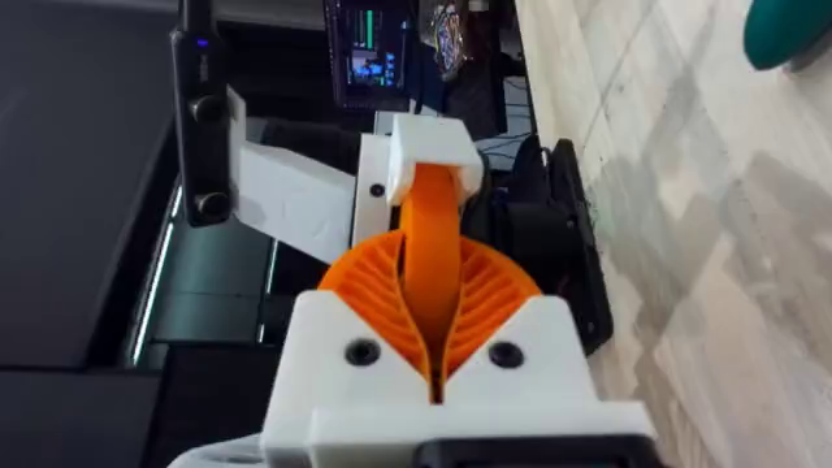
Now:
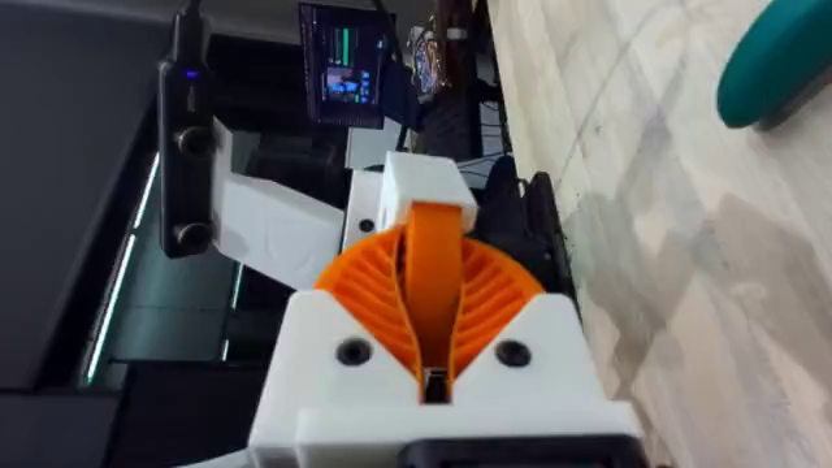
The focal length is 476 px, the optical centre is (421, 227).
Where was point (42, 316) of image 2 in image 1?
[88, 300]
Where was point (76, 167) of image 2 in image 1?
[114, 157]
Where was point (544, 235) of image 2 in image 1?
[566, 203]
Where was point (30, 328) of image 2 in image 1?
[78, 311]
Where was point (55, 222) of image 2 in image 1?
[97, 211]
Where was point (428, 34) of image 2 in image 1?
[450, 8]
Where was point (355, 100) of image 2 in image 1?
[380, 83]
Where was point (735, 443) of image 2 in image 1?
[762, 406]
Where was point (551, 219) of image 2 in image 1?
[574, 186]
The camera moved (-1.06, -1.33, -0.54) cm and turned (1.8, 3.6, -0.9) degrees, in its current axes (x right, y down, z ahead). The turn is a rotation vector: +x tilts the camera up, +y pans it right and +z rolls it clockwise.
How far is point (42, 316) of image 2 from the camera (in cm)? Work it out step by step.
Match in image 1: (88, 300)
Lens distortion: small
Without the rotation = (88, 300) rotated by (-1.8, -3.6, 0.9) degrees = (38, 314)
Shift in x = 38 - 42 = -4 px, too small to triangulate
Depth ≈ 193.2 cm
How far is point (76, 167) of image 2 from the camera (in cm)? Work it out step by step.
Match in image 1: (114, 157)
Lens distortion: small
Without the rotation = (114, 157) rotated by (-1.8, -3.6, 0.9) degrees = (72, 164)
Shift in x = 72 - 76 = -4 px, too small to triangulate
Depth ≈ 232.3 cm
